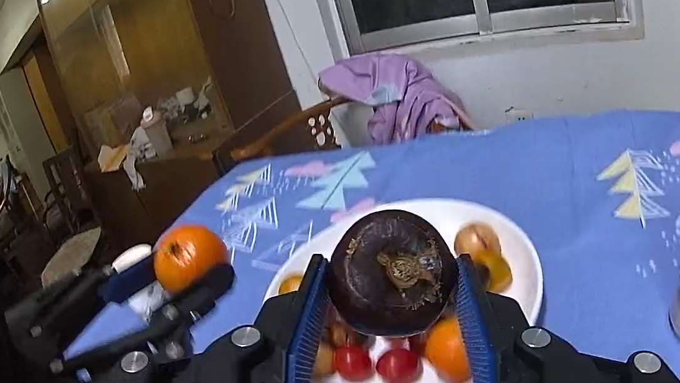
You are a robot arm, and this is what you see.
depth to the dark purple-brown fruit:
11.0 cm
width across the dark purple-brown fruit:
3.8 cm
